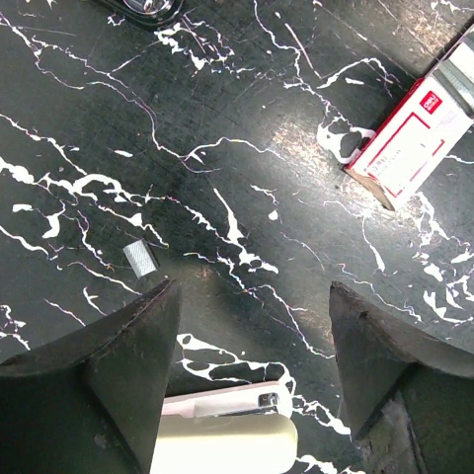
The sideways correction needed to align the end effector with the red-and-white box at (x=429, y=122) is 10 centimetres right.
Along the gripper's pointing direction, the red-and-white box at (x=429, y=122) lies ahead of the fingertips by 11 centimetres.
